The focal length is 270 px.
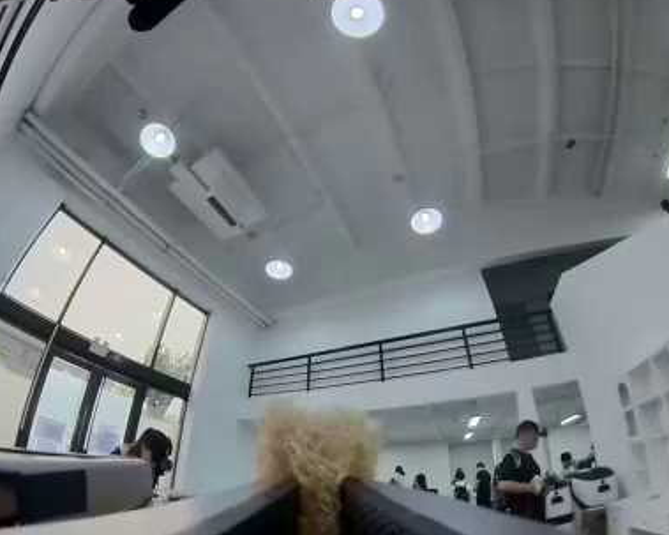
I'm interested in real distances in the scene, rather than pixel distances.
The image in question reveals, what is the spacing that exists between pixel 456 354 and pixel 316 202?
11.580 ft

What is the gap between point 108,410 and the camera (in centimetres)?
275.4

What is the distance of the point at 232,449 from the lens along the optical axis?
393.0 centimetres

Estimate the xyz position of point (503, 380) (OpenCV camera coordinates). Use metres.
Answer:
(2.595, 1.553, 3.380)

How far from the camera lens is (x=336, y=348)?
493.1cm

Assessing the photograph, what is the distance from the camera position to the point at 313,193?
4.73 metres

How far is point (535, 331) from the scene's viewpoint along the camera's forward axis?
12.408 ft

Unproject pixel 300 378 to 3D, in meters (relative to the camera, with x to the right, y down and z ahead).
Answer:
(-0.649, 2.113, 4.758)

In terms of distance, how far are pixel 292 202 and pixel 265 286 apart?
84.56 inches

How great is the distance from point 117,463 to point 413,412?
464.9 centimetres

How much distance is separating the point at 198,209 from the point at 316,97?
2.45 metres

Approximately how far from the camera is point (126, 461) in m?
0.08

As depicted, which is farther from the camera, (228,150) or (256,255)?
(256,255)

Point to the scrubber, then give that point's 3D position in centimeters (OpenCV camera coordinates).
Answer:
(318,459), at (-0.6, 7.3, 8.4)

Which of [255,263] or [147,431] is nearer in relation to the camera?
[147,431]

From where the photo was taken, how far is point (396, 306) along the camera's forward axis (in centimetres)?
506.3

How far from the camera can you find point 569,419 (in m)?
3.24

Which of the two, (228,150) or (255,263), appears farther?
(255,263)
